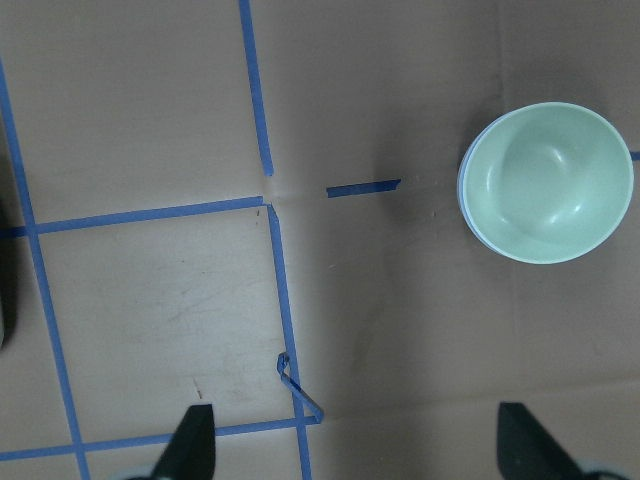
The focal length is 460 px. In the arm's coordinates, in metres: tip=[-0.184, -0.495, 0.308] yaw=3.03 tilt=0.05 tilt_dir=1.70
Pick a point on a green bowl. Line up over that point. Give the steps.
Green bowl: at (545, 177)
Where the gripper would land: (331, 251)
Error right in the picture ≈ 0.208 m
Error up in the picture ≈ 0.072 m
Picture right, in the arm's axes = (cos(yaw), sin(yaw)) = (cos(3.03), sin(3.03)) = (-0.994, 0.111)
Picture up, in the arm's axes = (-sin(yaw), cos(yaw)) = (-0.111, -0.994)
Move = error right * picture right + error up * picture up = 0.208 * (-0.994, 0.111) + 0.072 * (-0.111, -0.994) = (-0.215, -0.048) m
New position = tip + move = (-0.184, -0.495) + (-0.215, -0.048) = (-0.399, -0.543) m
Distance to move = sqrt((-0.215)^2 + (-0.048)^2) = 0.220 m
Lined up before moving (within 0.02 m)? 0.220 >= 0.02, so no
